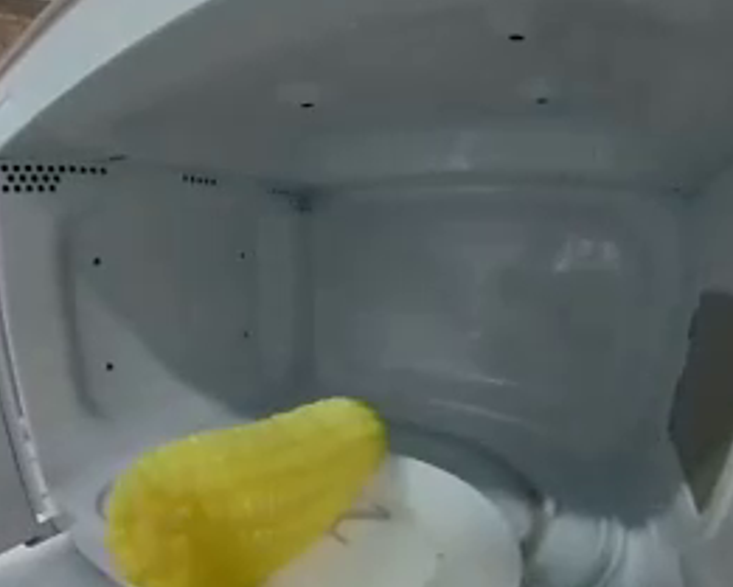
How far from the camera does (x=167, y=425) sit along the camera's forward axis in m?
0.237

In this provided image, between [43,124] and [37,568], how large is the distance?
219 millimetres

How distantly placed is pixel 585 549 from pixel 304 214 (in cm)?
32.3

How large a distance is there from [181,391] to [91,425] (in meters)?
0.072

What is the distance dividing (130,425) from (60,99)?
0.559ft

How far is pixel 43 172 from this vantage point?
7.09 inches

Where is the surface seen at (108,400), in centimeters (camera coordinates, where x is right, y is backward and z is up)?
(-14.3, -20.4, -5.2)

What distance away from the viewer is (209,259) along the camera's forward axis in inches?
11.30

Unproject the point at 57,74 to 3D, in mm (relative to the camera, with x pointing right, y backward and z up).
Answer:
(-108, -136, 90)

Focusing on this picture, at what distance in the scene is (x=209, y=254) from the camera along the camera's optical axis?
287mm

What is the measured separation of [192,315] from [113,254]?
72 millimetres

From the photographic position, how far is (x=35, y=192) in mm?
175

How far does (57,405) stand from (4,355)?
38 mm

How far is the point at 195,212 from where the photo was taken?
27.5 centimetres

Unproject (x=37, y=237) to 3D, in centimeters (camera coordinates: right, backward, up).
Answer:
(-15.5, -17.7, 3.7)

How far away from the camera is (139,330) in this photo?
0.234m

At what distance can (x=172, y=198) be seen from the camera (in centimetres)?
25.8

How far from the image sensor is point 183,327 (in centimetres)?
26.7
